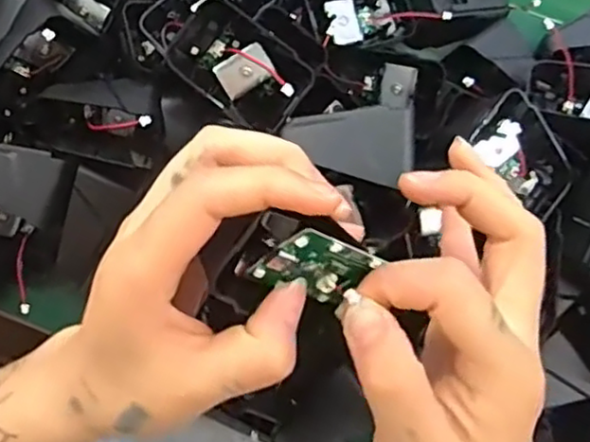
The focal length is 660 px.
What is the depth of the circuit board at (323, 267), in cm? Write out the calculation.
Endpoints: (244, 275), (385, 261)
True size ≈ 5.0 cm
Size in pixels = √((385 − 244)² + (275 − 261)²) = 142 px
Distance = focal length × true size ÷ size in pixels = 660 × 5.0 ÷ 142 = 23.2 cm
